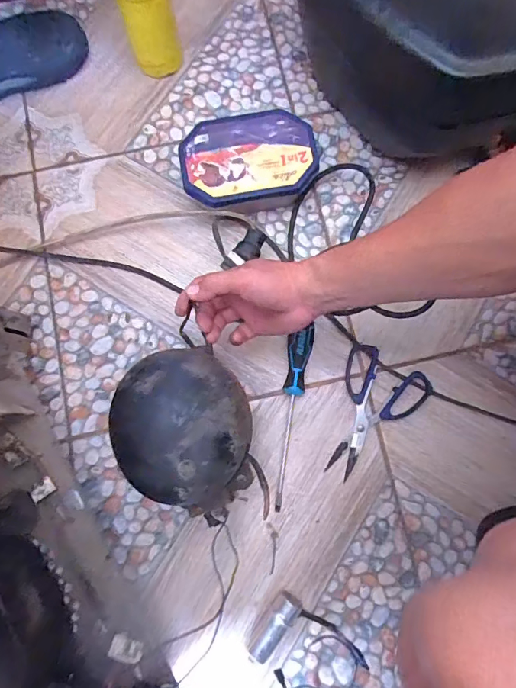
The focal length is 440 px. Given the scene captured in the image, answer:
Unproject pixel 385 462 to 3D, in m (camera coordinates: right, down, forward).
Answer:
(0.166, 0.155, 0.575)

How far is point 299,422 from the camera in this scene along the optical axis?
58.3 centimetres

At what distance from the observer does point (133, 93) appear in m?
0.695

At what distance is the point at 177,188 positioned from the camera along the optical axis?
0.658 m

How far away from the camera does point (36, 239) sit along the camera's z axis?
636 mm

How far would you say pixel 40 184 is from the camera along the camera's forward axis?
25.95 inches

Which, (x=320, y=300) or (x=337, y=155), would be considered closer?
(x=320, y=300)

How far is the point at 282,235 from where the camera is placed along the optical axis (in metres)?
0.639

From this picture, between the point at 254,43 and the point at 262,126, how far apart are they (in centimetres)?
21.2

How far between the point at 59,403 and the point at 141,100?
0.481 metres

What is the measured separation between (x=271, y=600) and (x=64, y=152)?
0.697 m

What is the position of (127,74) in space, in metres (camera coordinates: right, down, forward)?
(-0.210, -0.435, 0.708)

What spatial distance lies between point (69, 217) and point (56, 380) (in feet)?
0.786

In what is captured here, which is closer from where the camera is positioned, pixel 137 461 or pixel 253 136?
pixel 137 461

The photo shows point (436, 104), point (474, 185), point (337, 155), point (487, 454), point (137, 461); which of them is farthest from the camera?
point (337, 155)

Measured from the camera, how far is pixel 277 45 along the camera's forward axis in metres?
0.712

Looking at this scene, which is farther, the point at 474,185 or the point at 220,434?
the point at 220,434

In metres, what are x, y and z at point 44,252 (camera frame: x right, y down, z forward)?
(-0.304, -0.130, 0.626)

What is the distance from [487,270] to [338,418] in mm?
304

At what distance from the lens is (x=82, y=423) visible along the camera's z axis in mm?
592

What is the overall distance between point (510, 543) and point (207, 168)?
0.533 m

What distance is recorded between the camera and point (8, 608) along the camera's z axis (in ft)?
1.149

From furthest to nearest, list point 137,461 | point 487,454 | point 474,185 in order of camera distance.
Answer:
point 487,454
point 137,461
point 474,185
